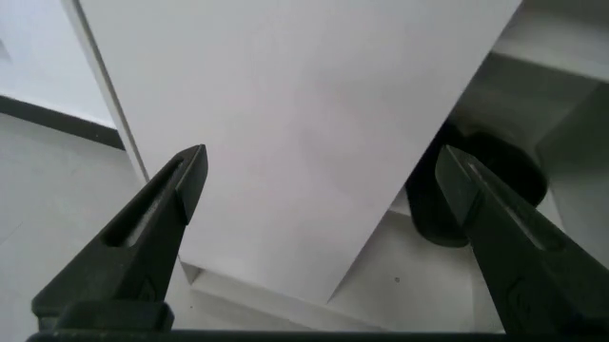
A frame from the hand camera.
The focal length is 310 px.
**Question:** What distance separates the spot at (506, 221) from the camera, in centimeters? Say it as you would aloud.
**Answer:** Nine centimetres

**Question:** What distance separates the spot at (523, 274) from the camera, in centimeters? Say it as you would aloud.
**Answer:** Eight centimetres

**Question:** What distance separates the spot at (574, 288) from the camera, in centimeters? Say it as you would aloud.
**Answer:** Seven centimetres

